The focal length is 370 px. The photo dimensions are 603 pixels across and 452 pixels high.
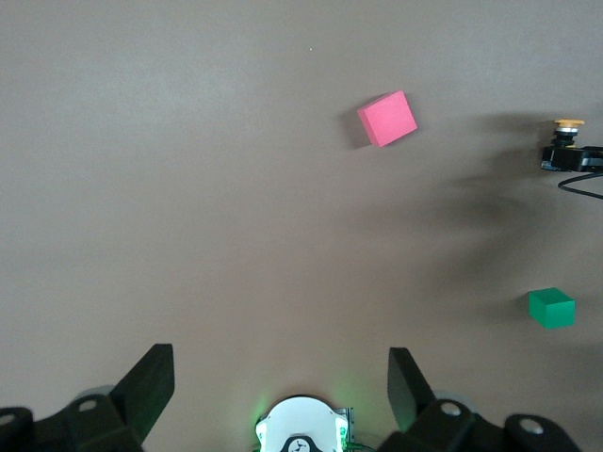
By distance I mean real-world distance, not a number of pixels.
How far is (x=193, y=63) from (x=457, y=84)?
1.329ft

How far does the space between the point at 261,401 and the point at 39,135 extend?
2.038 feet

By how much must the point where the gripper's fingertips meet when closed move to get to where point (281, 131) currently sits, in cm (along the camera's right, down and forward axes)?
(-2.6, -21.9, 41.5)

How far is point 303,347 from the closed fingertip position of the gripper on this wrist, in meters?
0.560

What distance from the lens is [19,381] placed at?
71.1 cm

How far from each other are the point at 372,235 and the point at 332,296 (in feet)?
0.439

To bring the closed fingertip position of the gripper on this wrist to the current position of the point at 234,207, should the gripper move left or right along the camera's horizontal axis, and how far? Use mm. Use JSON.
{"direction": "left", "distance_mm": 108}

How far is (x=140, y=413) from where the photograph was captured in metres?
0.122

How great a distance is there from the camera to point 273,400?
28.95 inches

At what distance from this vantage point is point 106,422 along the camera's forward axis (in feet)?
0.314

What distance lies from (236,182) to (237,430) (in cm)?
52.2

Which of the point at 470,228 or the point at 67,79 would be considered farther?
the point at 470,228

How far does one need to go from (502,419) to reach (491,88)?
663 mm

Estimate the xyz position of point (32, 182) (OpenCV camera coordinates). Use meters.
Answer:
(-0.448, -0.079, 0.596)

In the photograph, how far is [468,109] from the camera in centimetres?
57.5

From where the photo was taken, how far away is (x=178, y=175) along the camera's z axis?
0.597 meters

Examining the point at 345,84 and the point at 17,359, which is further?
the point at 17,359

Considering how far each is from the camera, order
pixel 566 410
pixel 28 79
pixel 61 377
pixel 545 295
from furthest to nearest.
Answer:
pixel 566 410, pixel 61 377, pixel 545 295, pixel 28 79

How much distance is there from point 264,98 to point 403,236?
327mm

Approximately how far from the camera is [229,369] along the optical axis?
2.334ft

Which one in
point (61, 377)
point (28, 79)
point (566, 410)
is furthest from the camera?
point (566, 410)

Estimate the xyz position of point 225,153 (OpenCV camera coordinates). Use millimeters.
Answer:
(-127, -123, 588)

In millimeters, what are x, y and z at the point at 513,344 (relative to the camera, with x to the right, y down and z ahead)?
(407, 223, 707)

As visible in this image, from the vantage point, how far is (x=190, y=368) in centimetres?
71.0

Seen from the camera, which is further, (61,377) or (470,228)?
(61,377)

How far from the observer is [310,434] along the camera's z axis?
67.6 cm

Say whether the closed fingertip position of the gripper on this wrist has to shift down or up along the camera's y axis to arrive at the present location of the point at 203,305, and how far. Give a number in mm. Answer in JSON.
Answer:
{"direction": "down", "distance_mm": 77}
